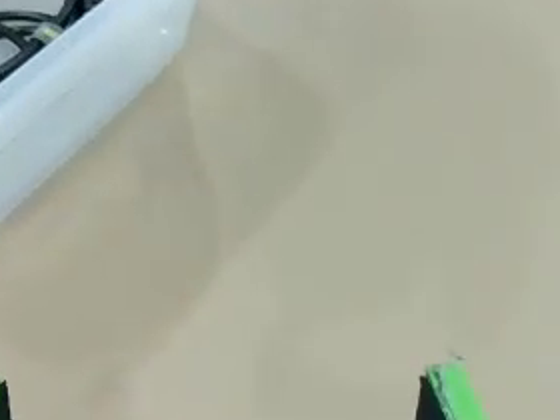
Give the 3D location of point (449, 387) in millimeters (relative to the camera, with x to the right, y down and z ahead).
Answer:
(32, 33, 129)

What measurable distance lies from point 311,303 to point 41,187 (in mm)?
161

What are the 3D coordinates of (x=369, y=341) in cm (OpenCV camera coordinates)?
(4.7, 6.9, 37.5)

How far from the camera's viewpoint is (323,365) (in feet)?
1.197

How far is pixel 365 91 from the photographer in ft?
1.485

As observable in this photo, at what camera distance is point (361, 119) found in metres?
0.442

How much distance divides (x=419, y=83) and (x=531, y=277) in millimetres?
145

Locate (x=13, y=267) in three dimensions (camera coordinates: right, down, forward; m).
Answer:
(-0.140, 0.030, 0.362)

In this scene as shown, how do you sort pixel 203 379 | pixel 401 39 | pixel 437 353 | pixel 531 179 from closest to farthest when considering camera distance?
pixel 203 379, pixel 437 353, pixel 531 179, pixel 401 39

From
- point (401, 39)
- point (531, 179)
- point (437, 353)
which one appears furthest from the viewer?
point (401, 39)

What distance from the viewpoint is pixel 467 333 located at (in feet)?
1.268

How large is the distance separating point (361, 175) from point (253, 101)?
0.260 feet

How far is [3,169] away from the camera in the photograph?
13.00 inches

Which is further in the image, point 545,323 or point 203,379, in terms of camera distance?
point 545,323

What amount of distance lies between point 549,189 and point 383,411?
185 millimetres

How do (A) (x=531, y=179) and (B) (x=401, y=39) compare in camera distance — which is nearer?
(A) (x=531, y=179)

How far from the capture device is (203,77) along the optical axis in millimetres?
438

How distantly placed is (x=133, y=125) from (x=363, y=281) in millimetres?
159

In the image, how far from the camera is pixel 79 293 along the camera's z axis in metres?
0.361

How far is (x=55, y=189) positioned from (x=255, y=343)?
5.48 inches

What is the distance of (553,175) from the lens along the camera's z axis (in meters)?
0.447

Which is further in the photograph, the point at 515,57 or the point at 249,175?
the point at 515,57

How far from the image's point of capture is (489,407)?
1.208 ft
